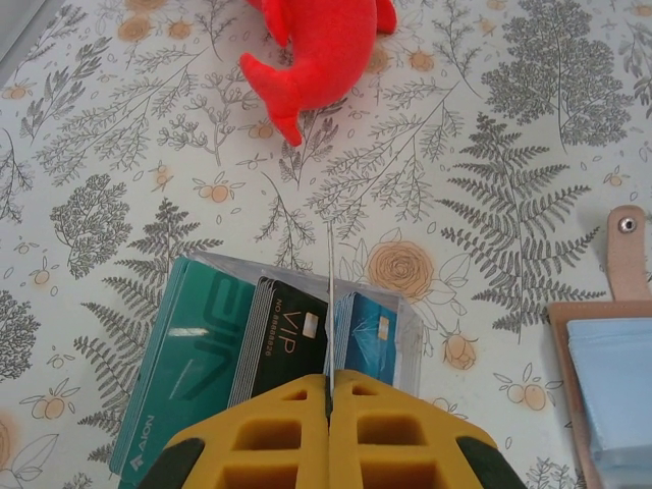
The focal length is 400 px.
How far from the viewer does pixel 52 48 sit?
332mm

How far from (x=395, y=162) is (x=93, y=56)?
26.3cm

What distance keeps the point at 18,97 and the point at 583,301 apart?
1.396ft

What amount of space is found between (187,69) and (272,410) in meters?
0.312

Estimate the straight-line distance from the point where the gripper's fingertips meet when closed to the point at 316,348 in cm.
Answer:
9.5

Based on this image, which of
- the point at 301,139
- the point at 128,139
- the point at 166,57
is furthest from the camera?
the point at 166,57

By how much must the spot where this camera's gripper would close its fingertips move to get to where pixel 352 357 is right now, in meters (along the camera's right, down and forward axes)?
(0.012, 0.015, 0.086)

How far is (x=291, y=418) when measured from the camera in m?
0.071

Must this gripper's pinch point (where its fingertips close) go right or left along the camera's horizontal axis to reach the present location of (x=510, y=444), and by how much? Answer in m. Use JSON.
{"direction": "right", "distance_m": 0.096}

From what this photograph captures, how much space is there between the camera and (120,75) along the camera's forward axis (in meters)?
0.317

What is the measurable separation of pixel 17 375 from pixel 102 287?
6.4cm

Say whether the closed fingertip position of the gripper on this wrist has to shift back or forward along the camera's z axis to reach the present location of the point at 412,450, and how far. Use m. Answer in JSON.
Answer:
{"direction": "back", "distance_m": 0.034}

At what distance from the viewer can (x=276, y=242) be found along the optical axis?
254mm

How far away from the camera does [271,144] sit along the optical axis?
0.935 ft

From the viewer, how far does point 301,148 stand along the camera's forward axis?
0.283 meters

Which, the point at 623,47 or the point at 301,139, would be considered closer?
the point at 301,139

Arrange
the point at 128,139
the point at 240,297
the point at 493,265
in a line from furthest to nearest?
the point at 128,139 → the point at 493,265 → the point at 240,297

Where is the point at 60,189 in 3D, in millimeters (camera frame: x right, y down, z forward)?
(-181, -38, 275)

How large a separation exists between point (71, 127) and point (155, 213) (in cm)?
10.6

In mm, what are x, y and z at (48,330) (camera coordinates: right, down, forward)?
(-163, 51, 236)

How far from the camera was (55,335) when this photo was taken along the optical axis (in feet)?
0.770

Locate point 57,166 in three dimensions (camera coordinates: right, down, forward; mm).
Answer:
(-189, -56, 283)

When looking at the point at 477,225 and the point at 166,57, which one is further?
the point at 166,57

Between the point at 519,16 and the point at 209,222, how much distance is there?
0.988 ft

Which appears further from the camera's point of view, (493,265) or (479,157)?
(479,157)

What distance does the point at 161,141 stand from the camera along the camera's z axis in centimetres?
28.9

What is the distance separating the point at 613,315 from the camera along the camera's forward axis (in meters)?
0.226
